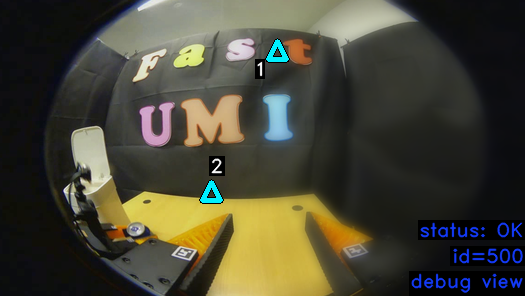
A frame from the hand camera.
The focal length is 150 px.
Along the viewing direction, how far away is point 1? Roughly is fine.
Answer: Depth: 86 centimeters.
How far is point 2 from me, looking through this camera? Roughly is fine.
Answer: Looks like 88 centimeters.
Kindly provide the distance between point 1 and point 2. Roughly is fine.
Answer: Somewhere around 115 centimeters.
